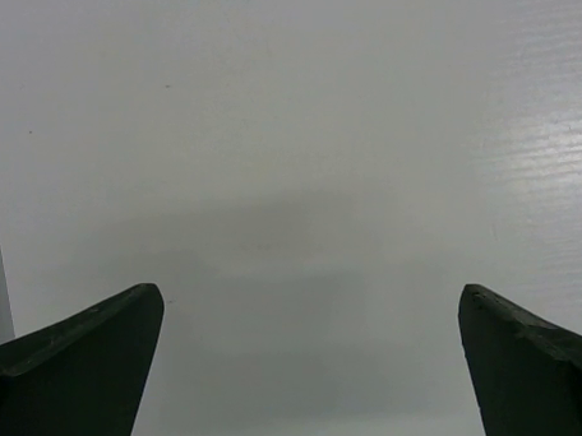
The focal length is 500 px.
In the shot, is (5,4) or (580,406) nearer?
(580,406)

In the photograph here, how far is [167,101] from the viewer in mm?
280

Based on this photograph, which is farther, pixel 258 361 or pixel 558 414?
pixel 258 361

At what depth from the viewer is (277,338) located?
0.870 feet

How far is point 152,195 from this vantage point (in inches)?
11.23

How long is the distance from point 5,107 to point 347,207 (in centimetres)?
21.9

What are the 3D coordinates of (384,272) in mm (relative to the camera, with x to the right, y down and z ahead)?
(47, 27, 246)

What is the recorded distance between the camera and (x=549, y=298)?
0.732 ft

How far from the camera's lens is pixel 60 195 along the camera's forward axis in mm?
304

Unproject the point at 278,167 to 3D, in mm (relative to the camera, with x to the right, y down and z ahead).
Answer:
(-6, -26, 262)

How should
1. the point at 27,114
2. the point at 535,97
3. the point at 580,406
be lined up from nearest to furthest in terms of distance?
the point at 580,406 < the point at 535,97 < the point at 27,114

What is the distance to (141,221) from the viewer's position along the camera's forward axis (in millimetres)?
288

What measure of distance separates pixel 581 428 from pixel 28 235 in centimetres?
31.5

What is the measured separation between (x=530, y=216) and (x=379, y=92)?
0.305ft

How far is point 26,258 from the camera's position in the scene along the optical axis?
1.029 ft

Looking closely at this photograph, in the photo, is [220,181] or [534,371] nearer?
[534,371]

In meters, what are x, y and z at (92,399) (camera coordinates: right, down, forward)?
(-0.044, 0.040, 0.111)

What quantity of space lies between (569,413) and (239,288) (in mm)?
206

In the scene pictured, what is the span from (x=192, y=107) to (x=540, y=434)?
234mm

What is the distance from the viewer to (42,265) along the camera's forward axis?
31.0 cm

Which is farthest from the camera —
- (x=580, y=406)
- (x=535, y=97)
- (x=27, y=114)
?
(x=27, y=114)

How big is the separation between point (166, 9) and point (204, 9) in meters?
0.023

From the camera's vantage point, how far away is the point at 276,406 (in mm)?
267
